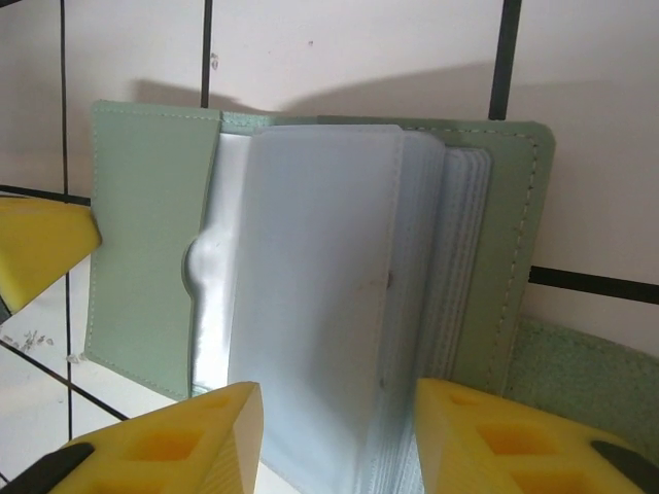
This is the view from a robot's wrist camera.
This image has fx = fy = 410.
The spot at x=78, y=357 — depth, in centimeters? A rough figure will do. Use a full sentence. In camera coordinates, the spot at x=78, y=357 has a depth of 21cm.
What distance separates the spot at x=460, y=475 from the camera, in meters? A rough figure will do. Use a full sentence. Measured from the camera, the spot at x=460, y=475 is 0.06m away.
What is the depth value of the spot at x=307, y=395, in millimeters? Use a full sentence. The spot at x=307, y=395 appears at a camera distance of 103mm.
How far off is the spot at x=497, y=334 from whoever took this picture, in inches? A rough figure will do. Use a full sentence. From where the picture was taken, the spot at x=497, y=334 is about 4in away.
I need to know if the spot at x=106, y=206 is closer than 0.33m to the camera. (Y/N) Y
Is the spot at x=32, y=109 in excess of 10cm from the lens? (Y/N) Y
